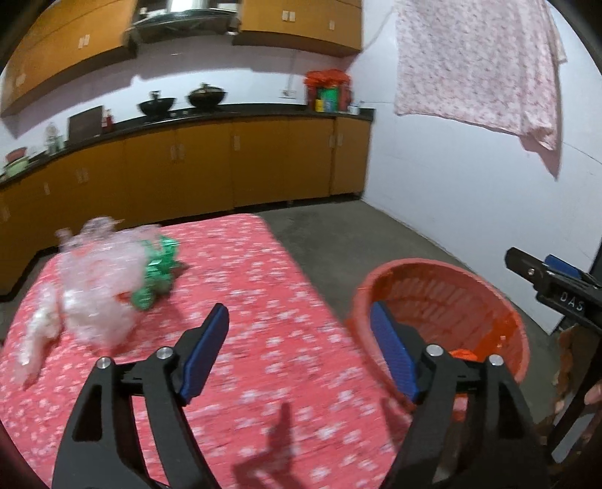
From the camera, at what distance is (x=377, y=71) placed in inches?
57.69

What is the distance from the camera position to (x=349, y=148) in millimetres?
1766

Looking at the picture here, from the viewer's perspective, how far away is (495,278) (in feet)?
3.278

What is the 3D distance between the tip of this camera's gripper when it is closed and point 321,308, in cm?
14.7

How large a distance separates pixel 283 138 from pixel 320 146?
11.98 inches

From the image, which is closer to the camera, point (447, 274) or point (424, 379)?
point (424, 379)

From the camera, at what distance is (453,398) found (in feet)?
0.147

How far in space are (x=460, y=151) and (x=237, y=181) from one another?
1496 mm

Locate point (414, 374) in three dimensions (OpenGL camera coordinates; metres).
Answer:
(0.038, -0.043, -0.062)

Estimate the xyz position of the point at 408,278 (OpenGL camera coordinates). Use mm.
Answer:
(184, -58, -367)

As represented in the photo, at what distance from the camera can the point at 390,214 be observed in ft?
5.887

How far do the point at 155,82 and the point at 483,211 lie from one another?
257.2 cm

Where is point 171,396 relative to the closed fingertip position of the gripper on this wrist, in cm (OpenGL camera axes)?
(-3.7, -0.8, 8.3)

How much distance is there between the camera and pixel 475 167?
39.85 inches

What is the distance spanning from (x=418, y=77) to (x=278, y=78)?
1.226 metres

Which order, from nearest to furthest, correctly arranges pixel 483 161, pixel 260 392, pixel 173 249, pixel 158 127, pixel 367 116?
pixel 260 392, pixel 173 249, pixel 483 161, pixel 158 127, pixel 367 116

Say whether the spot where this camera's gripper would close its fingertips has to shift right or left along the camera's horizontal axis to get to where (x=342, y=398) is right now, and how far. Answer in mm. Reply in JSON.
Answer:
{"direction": "right", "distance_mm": 37}

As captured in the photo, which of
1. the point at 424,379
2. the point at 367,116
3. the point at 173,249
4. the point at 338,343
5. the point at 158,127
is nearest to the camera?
the point at 424,379

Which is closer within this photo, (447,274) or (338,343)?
(338,343)

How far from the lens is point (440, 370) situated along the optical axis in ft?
0.188

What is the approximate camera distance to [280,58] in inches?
64.10

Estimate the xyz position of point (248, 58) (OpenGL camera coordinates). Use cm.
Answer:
(-46.2, 165.1, -152.6)

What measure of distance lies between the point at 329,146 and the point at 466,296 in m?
1.617

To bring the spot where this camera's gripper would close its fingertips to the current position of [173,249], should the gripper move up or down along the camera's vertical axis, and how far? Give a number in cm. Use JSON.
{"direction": "up", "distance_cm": 2.9}

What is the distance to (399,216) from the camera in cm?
170.5

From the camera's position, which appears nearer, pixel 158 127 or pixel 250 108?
pixel 158 127

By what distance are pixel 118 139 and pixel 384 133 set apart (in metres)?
1.961
